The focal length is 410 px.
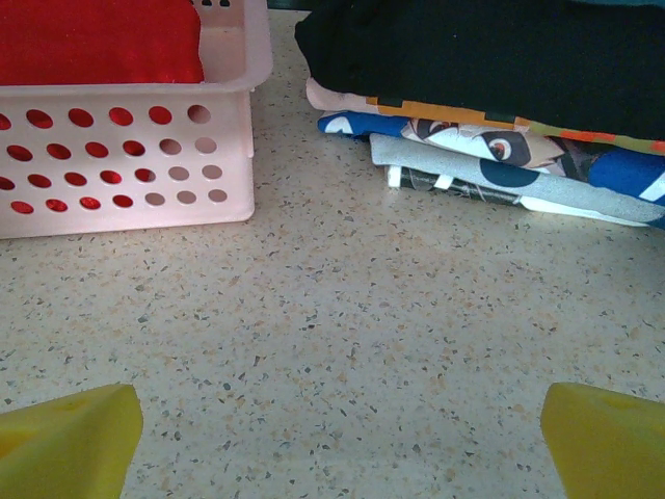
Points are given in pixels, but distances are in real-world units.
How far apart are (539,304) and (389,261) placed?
7.5 centimetres

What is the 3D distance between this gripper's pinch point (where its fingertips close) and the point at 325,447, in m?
0.07

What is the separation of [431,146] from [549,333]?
0.11 m

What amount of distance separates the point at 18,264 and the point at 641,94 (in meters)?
0.28

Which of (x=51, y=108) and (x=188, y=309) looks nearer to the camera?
(x=51, y=108)

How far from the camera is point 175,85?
0.15 metres

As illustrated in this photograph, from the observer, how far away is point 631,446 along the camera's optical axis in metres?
0.07

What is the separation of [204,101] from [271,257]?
0.08 metres

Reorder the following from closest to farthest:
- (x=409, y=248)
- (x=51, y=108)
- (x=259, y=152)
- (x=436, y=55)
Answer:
(x=51, y=108) < (x=436, y=55) < (x=409, y=248) < (x=259, y=152)

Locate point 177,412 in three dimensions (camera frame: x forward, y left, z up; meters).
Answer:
(0.155, 0.060, -0.061)

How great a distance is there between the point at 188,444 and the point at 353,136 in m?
0.20

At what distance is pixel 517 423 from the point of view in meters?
0.16

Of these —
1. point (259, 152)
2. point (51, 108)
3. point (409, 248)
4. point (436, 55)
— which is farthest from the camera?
point (259, 152)

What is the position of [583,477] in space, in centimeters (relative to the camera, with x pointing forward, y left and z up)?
(8.0, -4.9, -4.4)

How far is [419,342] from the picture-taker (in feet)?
0.59

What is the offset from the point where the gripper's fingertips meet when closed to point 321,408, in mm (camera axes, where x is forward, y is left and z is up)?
(67, 6, -26)

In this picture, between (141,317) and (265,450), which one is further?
(141,317)

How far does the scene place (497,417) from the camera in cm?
16.1

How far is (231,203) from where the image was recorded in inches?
7.94

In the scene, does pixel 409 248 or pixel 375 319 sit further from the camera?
pixel 409 248

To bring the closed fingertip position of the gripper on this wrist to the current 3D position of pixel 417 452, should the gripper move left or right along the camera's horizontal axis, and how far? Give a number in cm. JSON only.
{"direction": "right", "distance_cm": 3.0}

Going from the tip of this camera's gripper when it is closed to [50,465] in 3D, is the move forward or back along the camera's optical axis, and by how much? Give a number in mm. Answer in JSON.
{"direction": "back", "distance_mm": 26}

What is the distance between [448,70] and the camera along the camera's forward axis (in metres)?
0.17

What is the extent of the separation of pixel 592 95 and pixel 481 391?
0.12 m

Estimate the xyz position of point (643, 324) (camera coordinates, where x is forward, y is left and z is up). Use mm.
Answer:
(192, -148, -34)

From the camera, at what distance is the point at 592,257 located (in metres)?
0.22

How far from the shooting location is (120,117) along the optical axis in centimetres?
15.6
